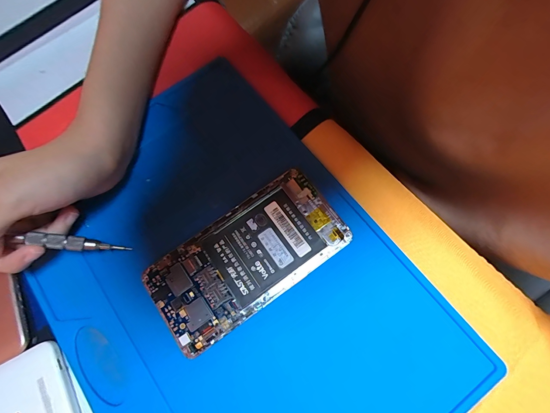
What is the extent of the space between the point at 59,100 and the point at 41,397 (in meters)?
0.24

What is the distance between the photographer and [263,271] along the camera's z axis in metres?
0.21

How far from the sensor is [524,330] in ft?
0.65

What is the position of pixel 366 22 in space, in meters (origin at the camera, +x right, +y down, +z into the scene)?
(0.086, -0.173, 0.281)

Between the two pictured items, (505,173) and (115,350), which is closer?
(115,350)

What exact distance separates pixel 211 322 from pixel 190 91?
7.64 inches

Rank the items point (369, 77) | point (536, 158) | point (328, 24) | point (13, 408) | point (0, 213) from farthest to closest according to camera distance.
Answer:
point (369, 77) > point (328, 24) > point (536, 158) > point (13, 408) > point (0, 213)

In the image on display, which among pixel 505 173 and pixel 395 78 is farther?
pixel 395 78

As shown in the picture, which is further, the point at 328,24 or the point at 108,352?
the point at 328,24

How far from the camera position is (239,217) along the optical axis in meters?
0.22

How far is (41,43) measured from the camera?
280mm

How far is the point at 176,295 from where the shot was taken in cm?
19.9

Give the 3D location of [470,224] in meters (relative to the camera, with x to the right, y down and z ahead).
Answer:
(0.180, 0.017, 0.273)

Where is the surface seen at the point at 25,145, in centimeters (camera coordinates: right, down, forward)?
(-22.4, -5.5, 25.8)

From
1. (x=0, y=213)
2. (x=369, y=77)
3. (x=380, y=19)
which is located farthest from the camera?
(x=369, y=77)

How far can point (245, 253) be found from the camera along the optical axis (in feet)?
0.69

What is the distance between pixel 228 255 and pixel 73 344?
0.12 metres

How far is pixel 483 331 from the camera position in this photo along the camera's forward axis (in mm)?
202

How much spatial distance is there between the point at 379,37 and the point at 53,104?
12.36 inches

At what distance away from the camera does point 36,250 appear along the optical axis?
0.604ft

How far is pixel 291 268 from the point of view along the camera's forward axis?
8.09 inches

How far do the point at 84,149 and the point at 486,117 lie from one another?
289 millimetres
